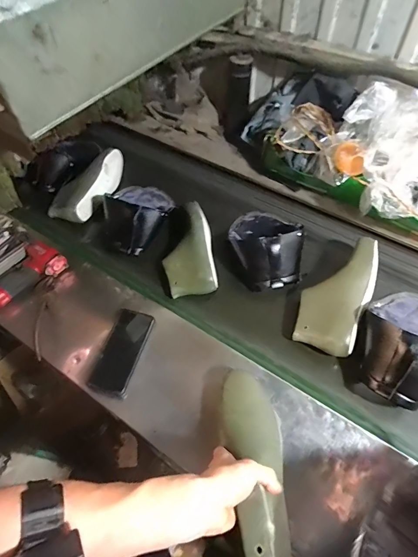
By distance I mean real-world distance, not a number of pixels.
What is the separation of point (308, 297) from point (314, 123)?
1.530 ft

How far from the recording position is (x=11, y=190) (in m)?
1.161

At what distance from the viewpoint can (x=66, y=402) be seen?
4.641ft

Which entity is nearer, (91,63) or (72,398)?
(91,63)

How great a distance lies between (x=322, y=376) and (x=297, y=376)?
0.055 metres

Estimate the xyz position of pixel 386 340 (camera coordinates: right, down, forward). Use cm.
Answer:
(33.0, 11.4, 63.6)

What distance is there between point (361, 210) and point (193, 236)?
44.0 cm

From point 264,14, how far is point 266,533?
1.088m

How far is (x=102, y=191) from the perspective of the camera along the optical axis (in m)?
1.071

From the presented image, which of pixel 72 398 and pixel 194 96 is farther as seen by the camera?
pixel 72 398

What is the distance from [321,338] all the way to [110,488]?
47.3 centimetres

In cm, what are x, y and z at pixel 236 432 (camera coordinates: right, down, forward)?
(4.2, 24.0, 53.1)

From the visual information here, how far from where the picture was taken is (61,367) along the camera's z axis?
2.364ft

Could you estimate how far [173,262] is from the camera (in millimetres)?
806

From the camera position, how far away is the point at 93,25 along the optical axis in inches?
18.85

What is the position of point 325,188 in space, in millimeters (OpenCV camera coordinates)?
(317, -245, 934)

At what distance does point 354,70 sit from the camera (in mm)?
791

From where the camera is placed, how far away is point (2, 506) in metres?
0.306

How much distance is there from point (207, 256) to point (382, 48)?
2.012 feet

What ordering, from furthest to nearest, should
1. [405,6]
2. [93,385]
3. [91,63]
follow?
1. [405,6]
2. [93,385]
3. [91,63]

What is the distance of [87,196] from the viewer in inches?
40.13

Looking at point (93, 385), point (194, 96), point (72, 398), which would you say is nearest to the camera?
point (93, 385)

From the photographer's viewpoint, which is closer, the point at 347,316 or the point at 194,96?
the point at 347,316
